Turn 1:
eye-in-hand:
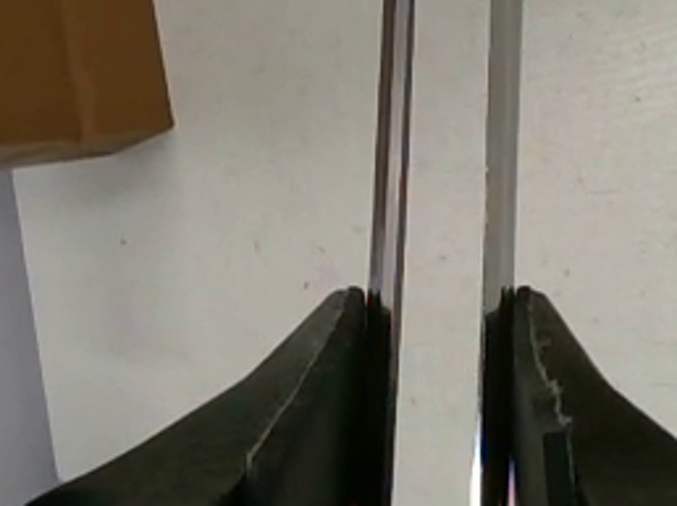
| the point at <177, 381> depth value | 68 centimeters |
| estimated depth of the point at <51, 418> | 96 centimeters |
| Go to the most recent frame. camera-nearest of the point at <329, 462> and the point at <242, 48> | The point at <329, 462> |
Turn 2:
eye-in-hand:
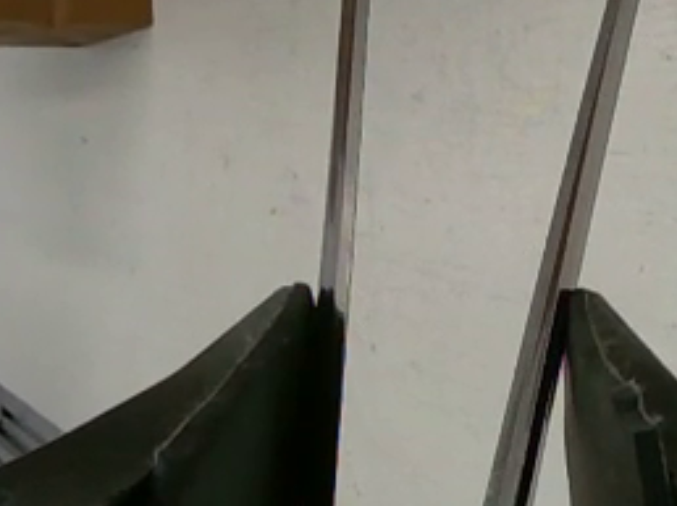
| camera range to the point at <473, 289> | 37 centimeters |
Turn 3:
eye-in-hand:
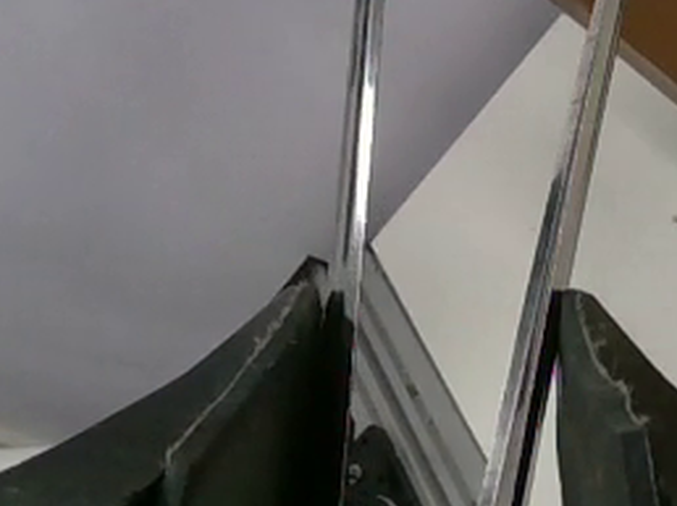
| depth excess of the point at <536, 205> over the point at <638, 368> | 66 centimeters |
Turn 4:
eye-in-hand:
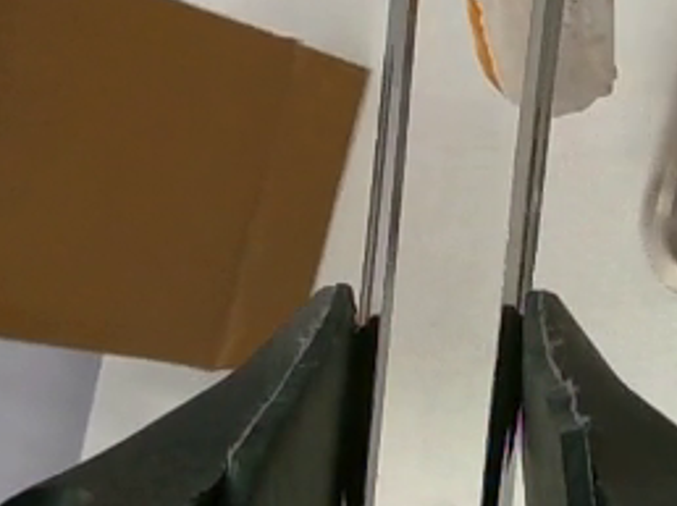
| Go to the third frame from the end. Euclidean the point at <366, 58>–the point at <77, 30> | 22 centimeters |
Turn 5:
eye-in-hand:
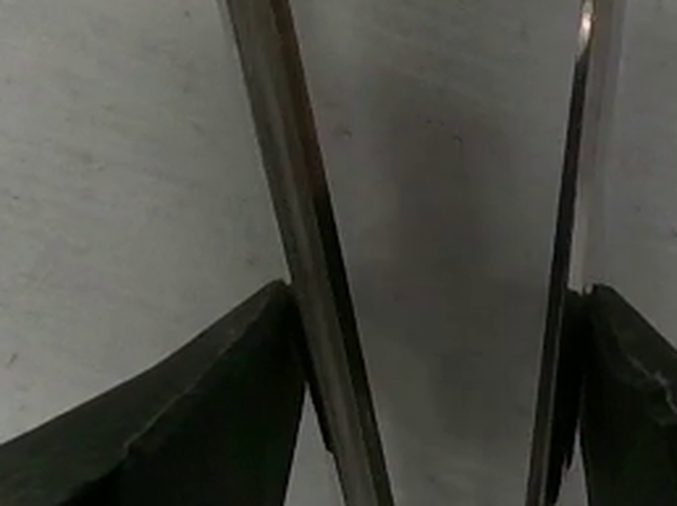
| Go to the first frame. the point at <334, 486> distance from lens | 12 centimeters |
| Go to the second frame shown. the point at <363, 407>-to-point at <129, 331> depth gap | 21 centimeters |
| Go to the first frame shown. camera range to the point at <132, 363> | 75 centimeters |
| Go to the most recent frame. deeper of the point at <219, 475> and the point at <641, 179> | The point at <641, 179> |
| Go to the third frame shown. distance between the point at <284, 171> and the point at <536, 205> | 24 centimeters |
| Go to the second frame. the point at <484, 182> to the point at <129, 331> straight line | 35 centimeters |
